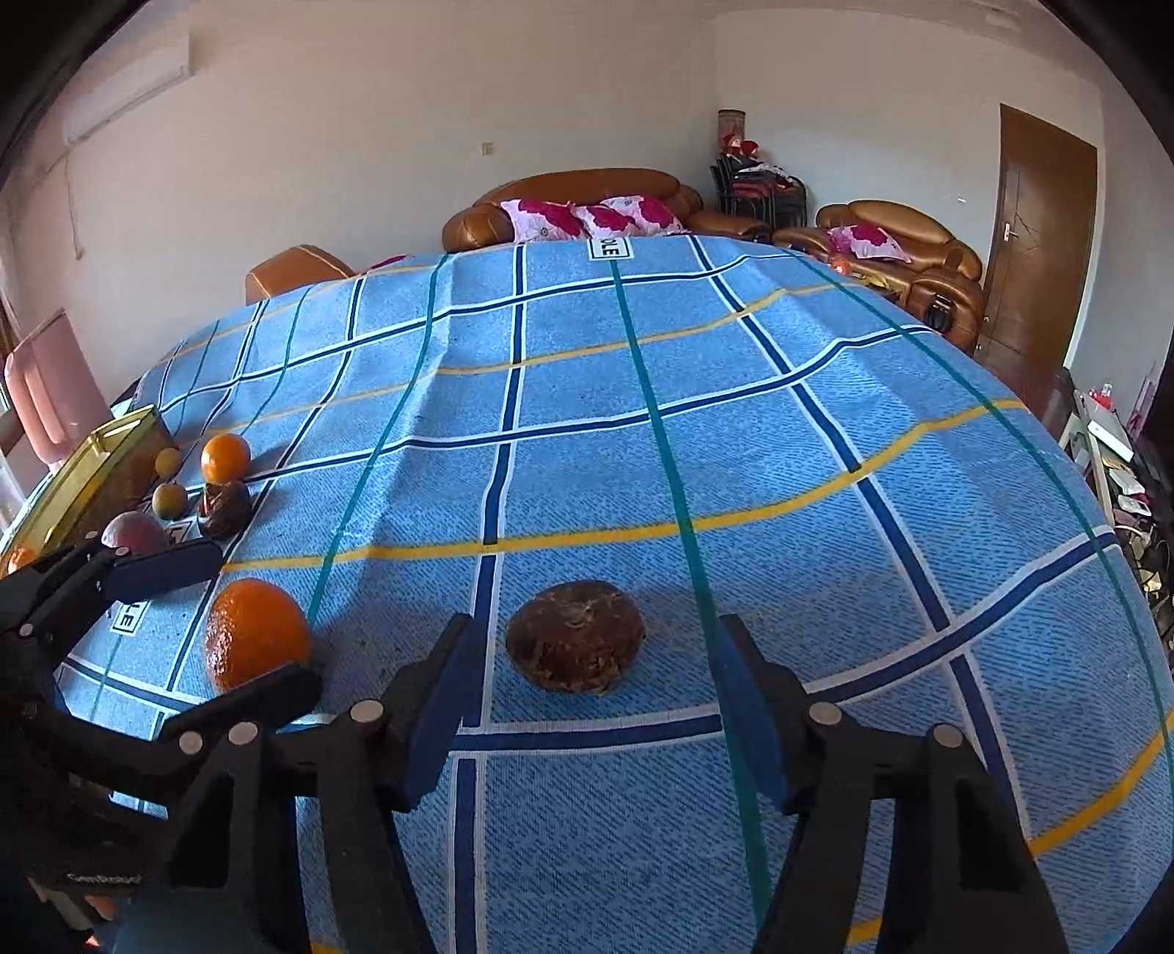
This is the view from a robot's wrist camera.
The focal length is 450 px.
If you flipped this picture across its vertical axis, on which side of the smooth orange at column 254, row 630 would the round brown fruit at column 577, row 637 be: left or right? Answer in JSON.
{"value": "left"}

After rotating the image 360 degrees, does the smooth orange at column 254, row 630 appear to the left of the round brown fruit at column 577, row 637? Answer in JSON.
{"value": "yes"}

